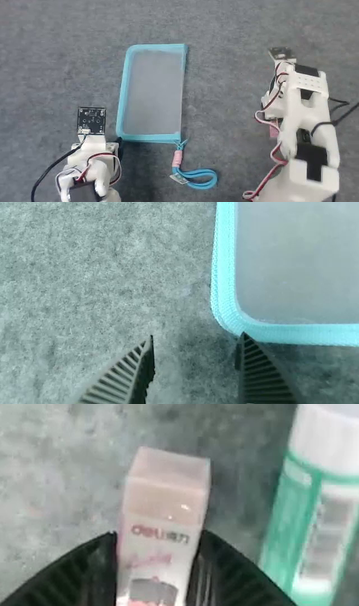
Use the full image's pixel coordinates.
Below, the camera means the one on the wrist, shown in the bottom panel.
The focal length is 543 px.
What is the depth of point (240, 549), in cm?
14.5
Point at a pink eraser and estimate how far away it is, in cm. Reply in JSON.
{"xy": [166, 491], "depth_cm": 11.2}
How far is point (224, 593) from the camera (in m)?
0.108
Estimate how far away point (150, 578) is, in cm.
12.3
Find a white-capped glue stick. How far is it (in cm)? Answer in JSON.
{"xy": [331, 491], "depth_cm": 11.7}
